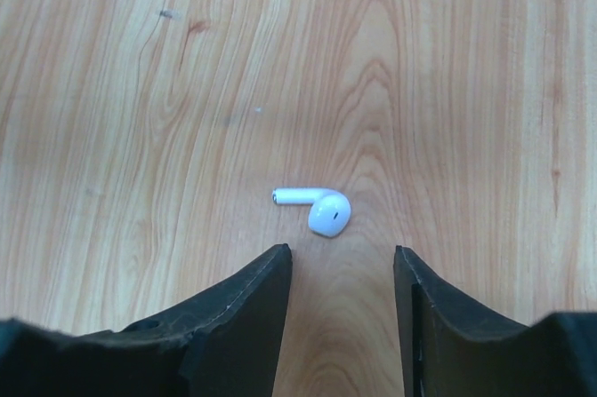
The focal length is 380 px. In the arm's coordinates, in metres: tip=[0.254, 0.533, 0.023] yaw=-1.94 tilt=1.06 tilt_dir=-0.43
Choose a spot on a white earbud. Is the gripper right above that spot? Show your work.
White earbud: pixel (316, 208)
Where the gripper would land: (338, 257)
Gap right in the image ≈ -0.009 m
Gap up in the image ≈ 0.019 m
Image right, in the arm's axes = (cos(yaw), sin(yaw)) = (cos(-1.94), sin(-1.94)) = (-0.361, -0.933)
Image up, in the arm's axes = (-sin(yaw), cos(yaw)) = (0.933, -0.361)
Move = gap right · image right + gap up · image up = -0.009 · (-0.361, -0.933) + 0.019 · (0.933, -0.361) = (0.021, 0.002) m
New position = tip + move = (0.254, 0.533) + (0.021, 0.002) = (0.275, 0.535) m
Length of the move = √(0.021² + 0.002²) = 0.021 m
Lined up (within 0.02 m)? 0.021 ≥ 0.02, so no
